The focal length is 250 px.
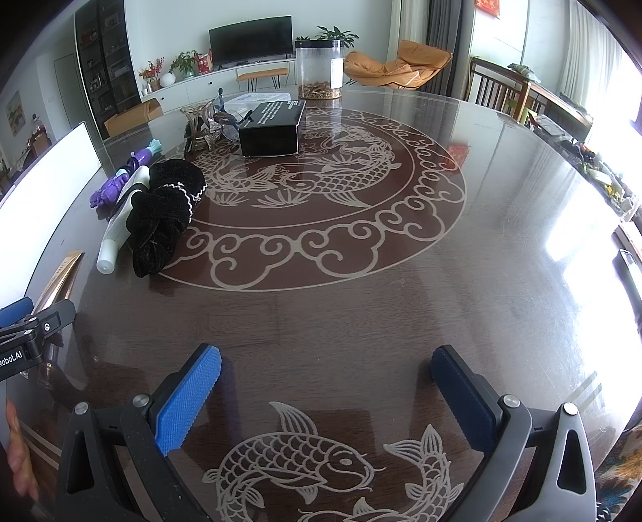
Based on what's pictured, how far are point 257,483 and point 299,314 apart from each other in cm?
8.5

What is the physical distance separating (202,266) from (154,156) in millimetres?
245

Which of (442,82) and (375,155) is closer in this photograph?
(375,155)

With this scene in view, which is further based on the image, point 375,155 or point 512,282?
point 375,155

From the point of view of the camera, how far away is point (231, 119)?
0.848 feet

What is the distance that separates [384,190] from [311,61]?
32.0 centimetres

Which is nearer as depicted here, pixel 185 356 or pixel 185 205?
pixel 185 356

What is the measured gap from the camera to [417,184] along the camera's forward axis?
19.6cm

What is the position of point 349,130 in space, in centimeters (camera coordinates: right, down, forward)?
(3.4, -15.6, 26.9)

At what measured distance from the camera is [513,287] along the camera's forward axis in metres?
0.130

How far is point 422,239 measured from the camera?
15.5cm

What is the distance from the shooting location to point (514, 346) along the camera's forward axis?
10.4 centimetres

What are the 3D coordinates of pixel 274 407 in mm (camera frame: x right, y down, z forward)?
(-20, 63, 94)

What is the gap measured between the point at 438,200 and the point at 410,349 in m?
0.128

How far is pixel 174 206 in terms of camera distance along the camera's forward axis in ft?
0.441

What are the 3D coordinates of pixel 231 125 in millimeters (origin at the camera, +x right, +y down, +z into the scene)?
(-106, -162, 253)

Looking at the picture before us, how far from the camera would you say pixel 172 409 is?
0.060 meters

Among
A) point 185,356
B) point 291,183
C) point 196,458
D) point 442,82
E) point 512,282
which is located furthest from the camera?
point 442,82

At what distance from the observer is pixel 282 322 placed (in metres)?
0.120

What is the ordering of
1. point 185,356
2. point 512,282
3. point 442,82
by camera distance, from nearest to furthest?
point 185,356 → point 512,282 → point 442,82

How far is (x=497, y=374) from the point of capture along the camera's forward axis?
9.6 cm

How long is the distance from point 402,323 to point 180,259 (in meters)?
0.141

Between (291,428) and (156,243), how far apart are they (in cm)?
12.6
